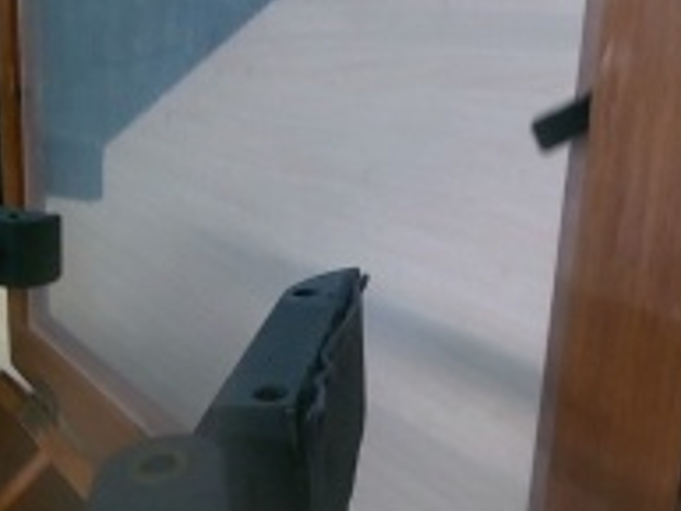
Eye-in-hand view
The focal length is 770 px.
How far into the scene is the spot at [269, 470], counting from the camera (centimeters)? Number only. 7.3
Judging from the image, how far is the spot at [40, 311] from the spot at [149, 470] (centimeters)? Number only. 23.4
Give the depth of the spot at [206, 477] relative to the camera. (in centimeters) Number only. 6.7
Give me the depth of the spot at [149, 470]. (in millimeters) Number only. 71
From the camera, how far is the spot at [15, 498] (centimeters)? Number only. 23.8
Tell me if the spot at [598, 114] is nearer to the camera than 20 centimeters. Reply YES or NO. YES
